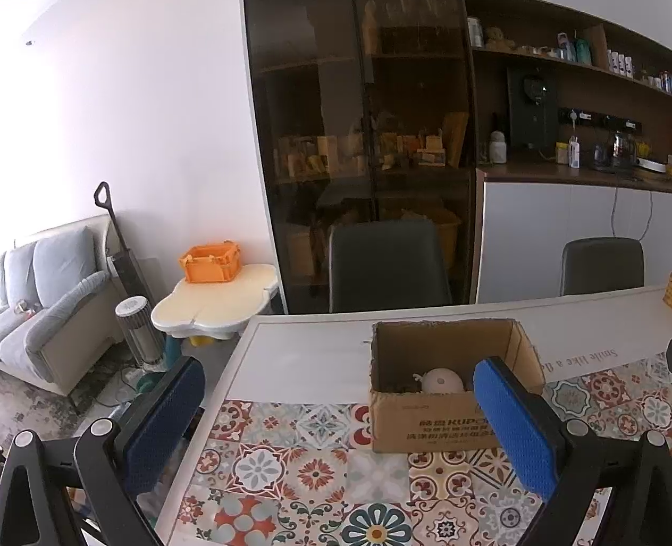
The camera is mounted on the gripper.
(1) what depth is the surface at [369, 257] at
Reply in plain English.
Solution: I'd estimate 1077 millimetres.
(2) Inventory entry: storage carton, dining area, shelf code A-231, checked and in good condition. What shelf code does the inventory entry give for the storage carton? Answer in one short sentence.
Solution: The shelf code is A-231.
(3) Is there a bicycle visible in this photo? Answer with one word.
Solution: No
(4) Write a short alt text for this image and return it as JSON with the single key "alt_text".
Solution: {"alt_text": "Open cardboard box on a patterned table in a home, with blue-padded gripper fingers in the foreground"}
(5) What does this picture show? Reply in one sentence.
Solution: An open cardboard box with a pale round object inside sits on a table with a patterned tile design, between two dark gripper arms in a room with a sofa, chairs and cabinets.
